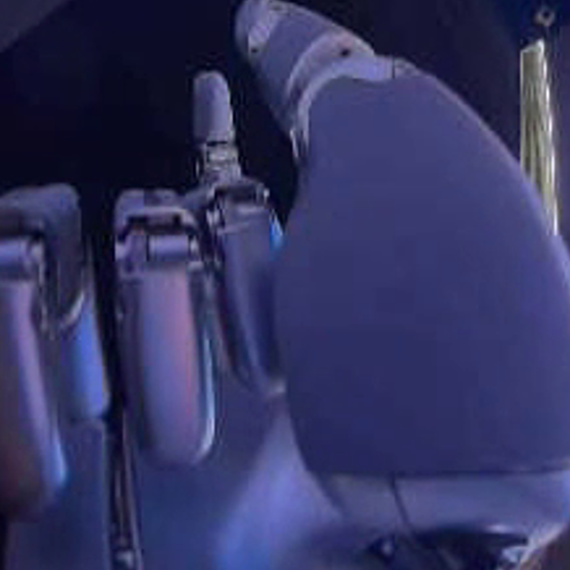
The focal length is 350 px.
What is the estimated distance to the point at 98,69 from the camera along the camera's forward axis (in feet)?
0.96

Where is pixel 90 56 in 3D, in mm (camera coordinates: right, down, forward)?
(-200, -169, 284)

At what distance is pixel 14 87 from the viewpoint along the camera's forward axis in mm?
239

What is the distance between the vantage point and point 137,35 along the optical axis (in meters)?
0.31

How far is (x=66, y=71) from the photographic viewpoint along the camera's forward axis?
10.66 inches

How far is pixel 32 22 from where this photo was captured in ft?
0.76

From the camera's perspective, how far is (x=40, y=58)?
250 mm

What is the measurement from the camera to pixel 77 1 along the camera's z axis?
0.851 ft

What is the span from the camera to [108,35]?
0.961 ft

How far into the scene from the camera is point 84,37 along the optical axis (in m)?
0.28
